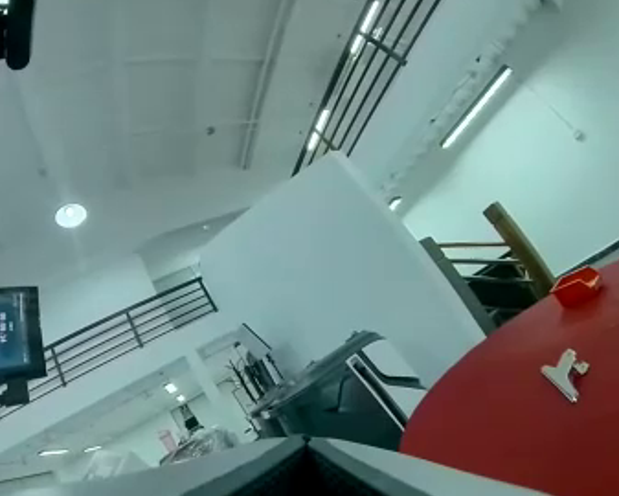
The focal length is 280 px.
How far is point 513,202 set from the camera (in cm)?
322.3

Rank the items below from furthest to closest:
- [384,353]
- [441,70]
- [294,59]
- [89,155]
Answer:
[294,59]
[89,155]
[441,70]
[384,353]

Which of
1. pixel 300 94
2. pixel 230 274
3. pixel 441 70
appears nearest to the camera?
pixel 441 70

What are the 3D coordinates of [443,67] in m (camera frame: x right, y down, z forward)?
(1.306, -1.850, 2.464)

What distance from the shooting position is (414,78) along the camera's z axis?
8.762 ft

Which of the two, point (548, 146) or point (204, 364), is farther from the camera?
point (204, 364)

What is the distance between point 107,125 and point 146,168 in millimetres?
1275

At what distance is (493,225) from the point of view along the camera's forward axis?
7.724ft

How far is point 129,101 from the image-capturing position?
13.650 feet

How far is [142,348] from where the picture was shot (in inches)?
159.65

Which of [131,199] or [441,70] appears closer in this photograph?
[441,70]

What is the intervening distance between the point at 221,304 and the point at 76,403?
293.0 cm

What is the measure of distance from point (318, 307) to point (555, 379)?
1886 mm

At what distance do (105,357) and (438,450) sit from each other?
5263 millimetres

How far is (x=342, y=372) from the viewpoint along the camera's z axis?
1133 millimetres

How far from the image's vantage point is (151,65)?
12.968 feet

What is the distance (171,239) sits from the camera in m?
5.724

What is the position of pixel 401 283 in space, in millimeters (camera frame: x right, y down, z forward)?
(527, 195, 1535)

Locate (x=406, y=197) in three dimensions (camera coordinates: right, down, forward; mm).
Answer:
(1581, -856, 4464)

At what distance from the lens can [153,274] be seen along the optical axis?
5814 millimetres

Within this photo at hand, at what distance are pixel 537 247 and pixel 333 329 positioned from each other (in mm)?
3045

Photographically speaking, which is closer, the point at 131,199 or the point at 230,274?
the point at 230,274

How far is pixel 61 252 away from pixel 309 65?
20.459ft
